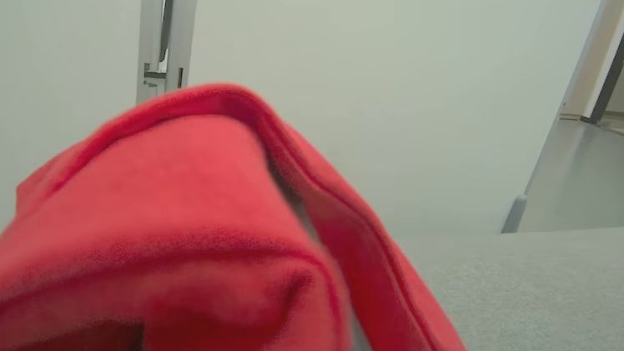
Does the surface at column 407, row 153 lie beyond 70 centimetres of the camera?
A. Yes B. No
A. Yes
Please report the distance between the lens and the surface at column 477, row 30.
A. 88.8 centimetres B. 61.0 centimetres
A. 88.8 centimetres
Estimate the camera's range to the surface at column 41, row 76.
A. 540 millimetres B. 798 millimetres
A. 540 millimetres
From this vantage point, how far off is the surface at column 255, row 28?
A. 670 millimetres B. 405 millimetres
A. 670 millimetres
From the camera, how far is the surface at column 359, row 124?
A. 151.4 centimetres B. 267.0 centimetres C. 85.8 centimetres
C. 85.8 centimetres
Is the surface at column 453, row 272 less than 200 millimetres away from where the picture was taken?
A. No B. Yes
A. No
